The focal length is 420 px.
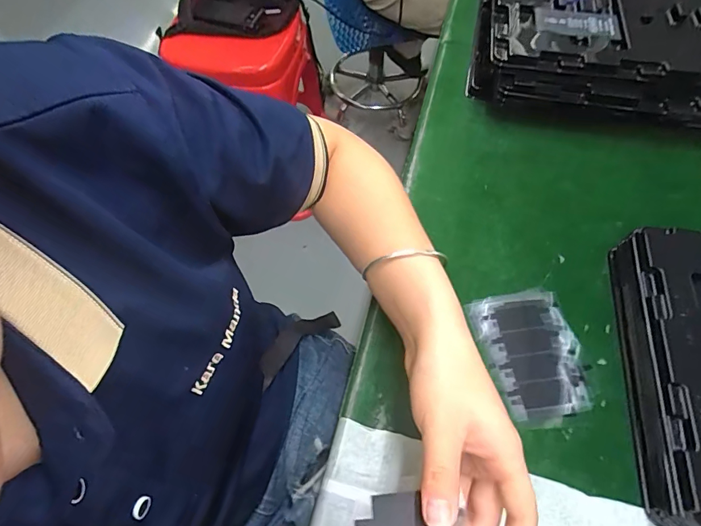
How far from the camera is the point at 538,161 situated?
436 millimetres

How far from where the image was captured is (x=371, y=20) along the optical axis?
111.9cm

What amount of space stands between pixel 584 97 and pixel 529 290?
0.22m

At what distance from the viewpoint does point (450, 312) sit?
0.28m

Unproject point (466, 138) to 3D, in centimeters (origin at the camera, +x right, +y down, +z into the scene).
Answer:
(13.0, -13.9, 46.8)

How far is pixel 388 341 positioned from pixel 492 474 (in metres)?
0.13

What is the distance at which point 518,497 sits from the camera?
0.22 m

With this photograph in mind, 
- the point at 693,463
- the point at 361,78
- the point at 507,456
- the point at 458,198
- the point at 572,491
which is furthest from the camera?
the point at 361,78

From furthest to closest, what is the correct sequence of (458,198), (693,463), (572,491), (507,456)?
1. (458,198)
2. (572,491)
3. (693,463)
4. (507,456)

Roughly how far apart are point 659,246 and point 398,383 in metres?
0.24

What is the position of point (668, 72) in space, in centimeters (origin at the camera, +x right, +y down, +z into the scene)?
(31.0, -18.5, 40.8)

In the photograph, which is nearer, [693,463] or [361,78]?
[693,463]

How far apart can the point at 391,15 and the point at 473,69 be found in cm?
71.8

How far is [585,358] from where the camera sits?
33.9 centimetres

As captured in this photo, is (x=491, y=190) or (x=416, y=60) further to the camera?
(x=416, y=60)

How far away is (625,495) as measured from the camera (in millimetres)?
293

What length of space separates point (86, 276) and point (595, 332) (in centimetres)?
36.9

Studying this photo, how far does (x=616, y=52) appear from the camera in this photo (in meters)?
0.42

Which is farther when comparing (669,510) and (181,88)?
(669,510)

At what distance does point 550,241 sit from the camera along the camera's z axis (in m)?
0.39

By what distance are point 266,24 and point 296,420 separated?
92.9cm

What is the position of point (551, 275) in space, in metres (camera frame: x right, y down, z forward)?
(0.181, 0.011, 0.376)

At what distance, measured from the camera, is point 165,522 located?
0.838 feet
